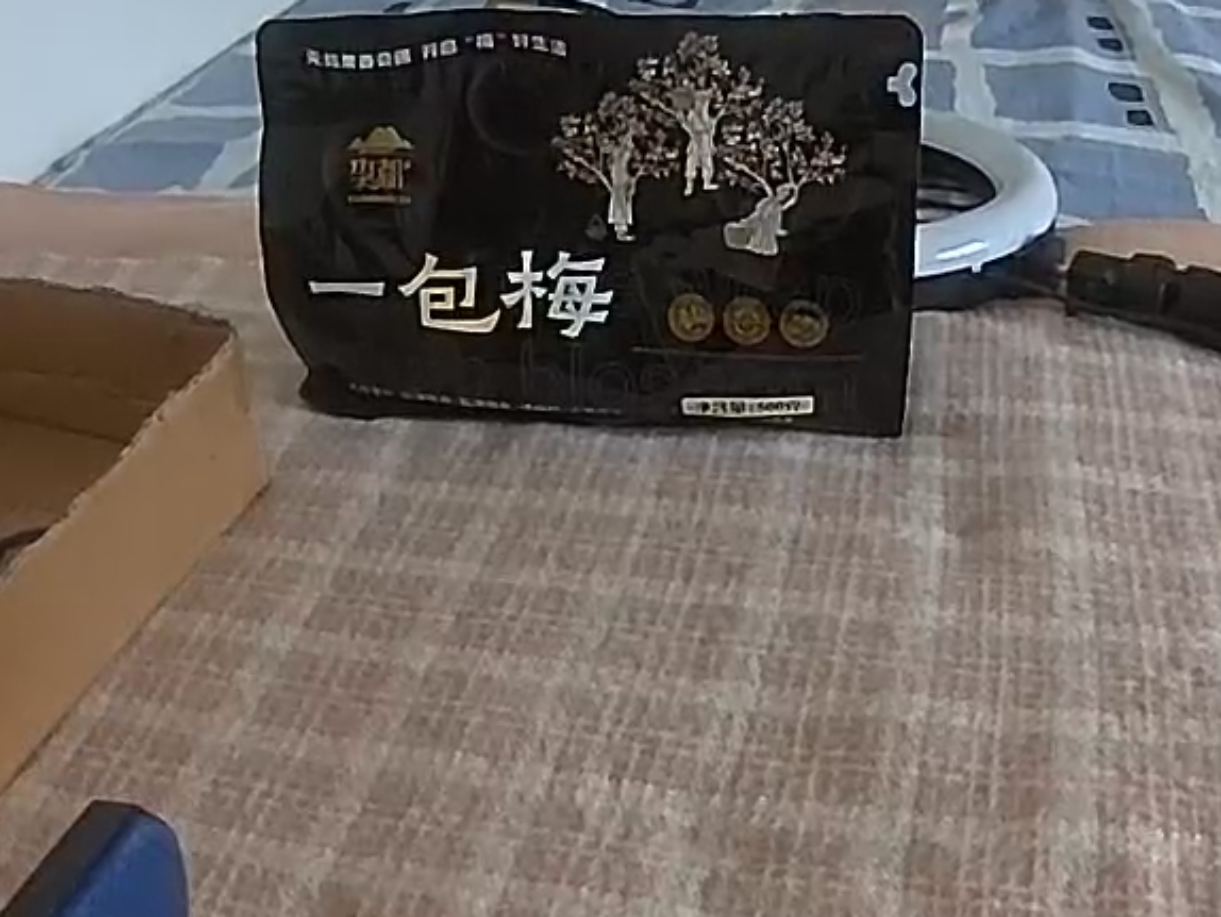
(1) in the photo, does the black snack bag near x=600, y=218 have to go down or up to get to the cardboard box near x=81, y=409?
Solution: down
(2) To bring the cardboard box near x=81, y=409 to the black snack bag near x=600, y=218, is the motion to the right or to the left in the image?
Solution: right
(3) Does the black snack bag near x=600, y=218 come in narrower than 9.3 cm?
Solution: nope
